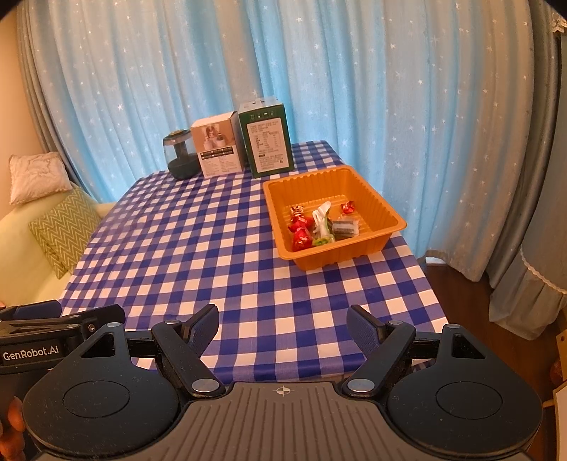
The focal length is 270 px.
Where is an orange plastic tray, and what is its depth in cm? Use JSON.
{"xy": [339, 184], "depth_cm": 60.3}
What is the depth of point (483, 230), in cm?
100.6
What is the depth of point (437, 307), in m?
0.338
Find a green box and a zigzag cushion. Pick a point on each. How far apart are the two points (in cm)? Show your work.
Green box: at (262, 116), depth: about 64.4 cm
Zigzag cushion: at (63, 231), depth: about 106.4 cm
Gap across the image: about 114.8 cm
Depth gap = 106.4 - 64.4 = 42.0 cm
Straight-line distance = sqrt(gap across the image^2 + depth gap^2) = sqrt(114.8^2 + 42.0^2) = 122.2 cm
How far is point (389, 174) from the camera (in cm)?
100.6
